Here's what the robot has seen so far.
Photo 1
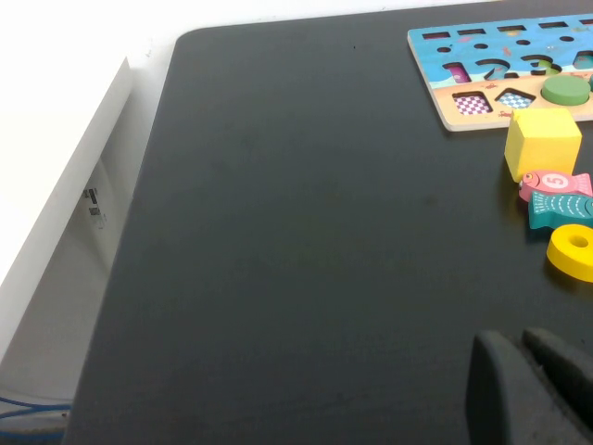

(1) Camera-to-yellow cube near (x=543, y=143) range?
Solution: 374 mm.
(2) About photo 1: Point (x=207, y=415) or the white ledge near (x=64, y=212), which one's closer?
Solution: Point (x=207, y=415).
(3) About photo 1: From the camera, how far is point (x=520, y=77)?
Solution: 505 mm.
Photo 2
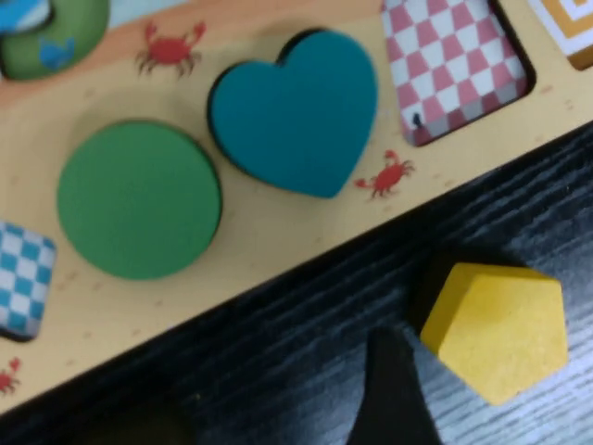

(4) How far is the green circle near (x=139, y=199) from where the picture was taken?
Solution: 123 mm.
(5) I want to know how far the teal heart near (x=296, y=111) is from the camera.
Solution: 125 mm.
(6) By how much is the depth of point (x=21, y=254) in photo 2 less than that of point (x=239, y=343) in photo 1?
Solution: 167 mm.
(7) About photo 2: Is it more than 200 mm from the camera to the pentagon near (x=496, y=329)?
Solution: No.
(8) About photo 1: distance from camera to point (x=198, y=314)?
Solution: 315 mm.
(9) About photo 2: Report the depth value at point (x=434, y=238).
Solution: 151 mm.
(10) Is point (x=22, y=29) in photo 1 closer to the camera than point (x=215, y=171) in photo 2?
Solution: No.
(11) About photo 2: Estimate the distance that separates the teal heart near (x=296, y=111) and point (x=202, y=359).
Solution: 68 mm.
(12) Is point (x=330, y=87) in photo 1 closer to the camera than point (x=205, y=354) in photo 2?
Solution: No.
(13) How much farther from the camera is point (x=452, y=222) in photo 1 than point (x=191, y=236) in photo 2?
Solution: 237 mm.
